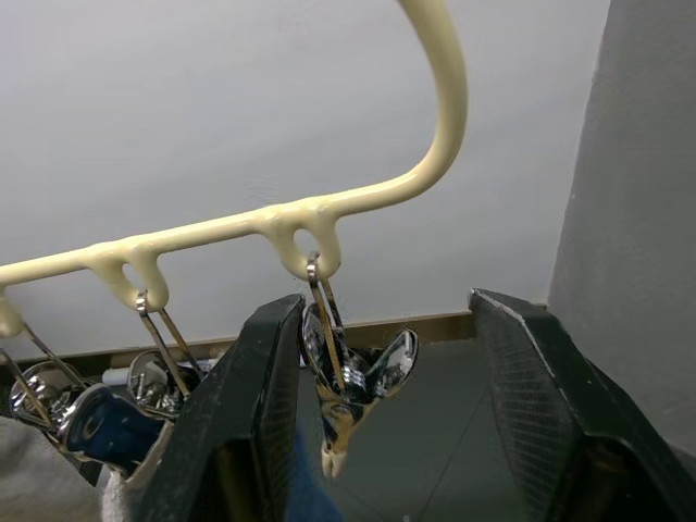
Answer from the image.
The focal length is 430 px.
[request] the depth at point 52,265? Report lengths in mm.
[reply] 129 mm
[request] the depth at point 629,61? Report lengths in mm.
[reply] 654 mm
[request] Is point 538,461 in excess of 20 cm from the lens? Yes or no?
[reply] No
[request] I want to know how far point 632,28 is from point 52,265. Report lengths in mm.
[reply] 810 mm
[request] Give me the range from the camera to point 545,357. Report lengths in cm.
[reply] 7.1 cm
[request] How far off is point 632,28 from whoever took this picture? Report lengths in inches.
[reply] 25.0 in
